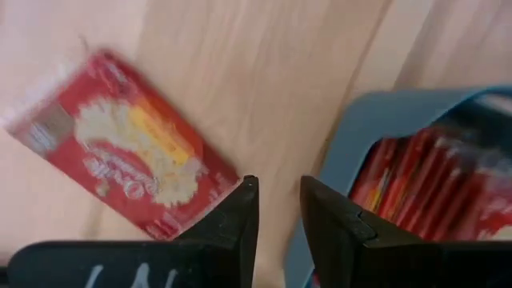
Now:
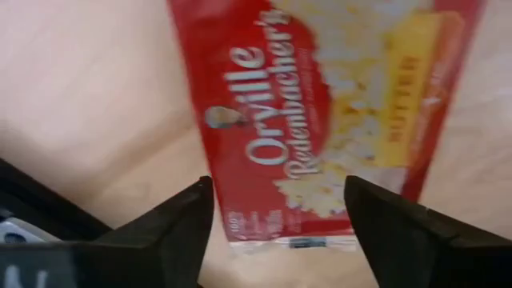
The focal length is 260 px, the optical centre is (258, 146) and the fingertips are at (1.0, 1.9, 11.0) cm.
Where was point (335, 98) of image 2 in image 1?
[135, 151]
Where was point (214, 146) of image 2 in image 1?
[113, 202]
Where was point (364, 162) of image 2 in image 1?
[173, 165]
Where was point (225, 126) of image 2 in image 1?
[108, 192]
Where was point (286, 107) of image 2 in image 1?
[119, 166]
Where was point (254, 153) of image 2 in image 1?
[129, 194]
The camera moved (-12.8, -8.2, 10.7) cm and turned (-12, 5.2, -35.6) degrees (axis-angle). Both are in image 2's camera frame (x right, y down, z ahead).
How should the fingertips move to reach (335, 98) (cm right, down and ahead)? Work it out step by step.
In image 1: (135, 151)
Lens distortion: small
Corrected for the turn = (135, 151) rotated by (12, -5.2, 35.6) degrees = (139, 10)
Parallax in x = 139 - 335 = -196 px
Pixels from centre = 139 - 258 = -119 px
Depth = (focal length * move right - pixels from centre * move ahead) / parallax = (260 * (-12.8) - (-119) * 10.7) / (-196) = (-3328 - (-1273.3)) / (-196) = -2054.7 / (-196) = 10.5 cm
Right of the camera = (x - centre x) * depth / focal length = (335 - 258) * 10.5 / 260 = 3.1 cm
Down from the camera = (y - centre y) * depth / focal length = (98 - 146) * 10.5 / 260 = -1.9 cm
Offset = (right, down, depth) - fingertips = (3.1, -1.9, 10.5) - (1.0, 1.9, 11.0) = (2.1, -3.8, -0.5) cm
Between the fingers? no
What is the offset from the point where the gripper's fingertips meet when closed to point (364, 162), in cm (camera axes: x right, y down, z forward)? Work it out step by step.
In image 1: (173, 165)
Lens distortion: small
Corrected for the turn = (173, 165) rotated by (12, -5.2, 35.6) degrees = (167, 49)
Parallax in x = 167 - 364 = -197 px
Pixels from centre = 167 - 258 = -91 px
Depth = (focal length * move right - pixels from centre * move ahead) / parallax = (260 * (-12.8) - (-91) * 10.7) / (-197) = (-3328 - (-973.7)) / (-197) = -2354.3 / (-197) = 12.0 cm
Right of the camera = (x - centre x) * depth / focal length = (364 - 258) * 12.0 / 260 = 4.9 cm
Down from the camera = (y - centre y) * depth / focal length = (162 - 146) * 12.0 / 260 = 0.7 cm
Offset = (right, down, depth) - fingertips = (4.9, 0.7, 12.0) - (1.0, 1.9, 11.0) = (3.9, -1.2, 1.0) cm
Between the fingers? maybe
